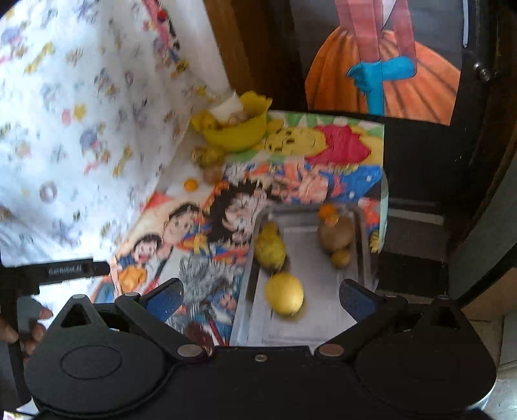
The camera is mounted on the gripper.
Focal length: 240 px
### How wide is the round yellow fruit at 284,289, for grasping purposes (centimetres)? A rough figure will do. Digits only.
5

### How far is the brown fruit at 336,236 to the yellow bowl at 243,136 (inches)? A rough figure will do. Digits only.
14

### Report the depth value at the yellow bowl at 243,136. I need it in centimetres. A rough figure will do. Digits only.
56

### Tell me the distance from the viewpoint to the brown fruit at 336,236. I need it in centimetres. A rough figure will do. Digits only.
36

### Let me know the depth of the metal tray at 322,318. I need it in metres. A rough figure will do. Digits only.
0.33

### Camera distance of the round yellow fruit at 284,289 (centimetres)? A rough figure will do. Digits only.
32

